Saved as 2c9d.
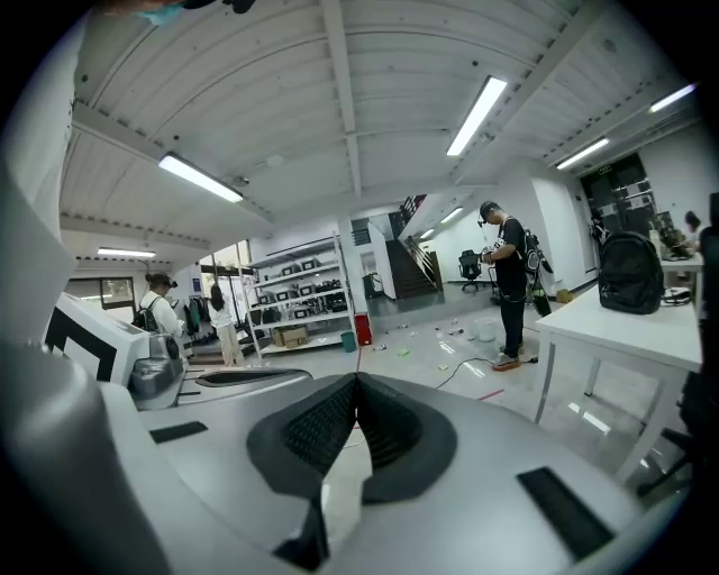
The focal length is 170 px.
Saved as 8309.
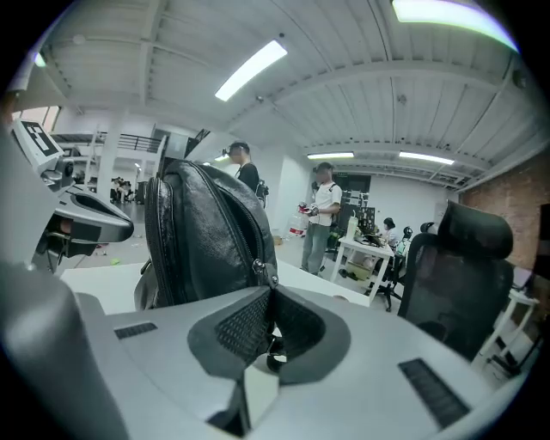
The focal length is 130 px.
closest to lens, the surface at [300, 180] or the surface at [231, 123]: the surface at [231, 123]
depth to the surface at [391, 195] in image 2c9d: 3.02 m
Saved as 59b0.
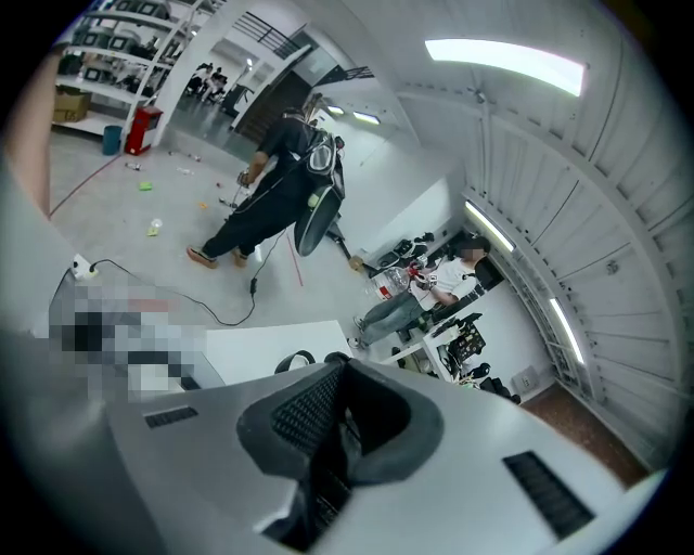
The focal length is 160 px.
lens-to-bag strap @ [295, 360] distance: 0.36 m
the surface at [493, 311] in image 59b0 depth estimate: 3.19 m
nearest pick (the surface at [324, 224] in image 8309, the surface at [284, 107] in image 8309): the surface at [324, 224] in image 8309
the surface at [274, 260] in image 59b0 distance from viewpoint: 1.68 m
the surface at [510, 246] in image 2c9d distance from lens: 1.04 m
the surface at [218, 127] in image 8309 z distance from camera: 2.58 m
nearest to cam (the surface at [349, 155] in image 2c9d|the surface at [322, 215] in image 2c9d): the surface at [349, 155] in image 2c9d
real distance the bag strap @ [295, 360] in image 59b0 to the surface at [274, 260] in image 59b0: 1.52 m
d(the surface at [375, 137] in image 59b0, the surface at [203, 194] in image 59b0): 3.92 m
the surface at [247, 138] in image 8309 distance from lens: 3.26 m
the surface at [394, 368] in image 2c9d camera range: 1.83 m
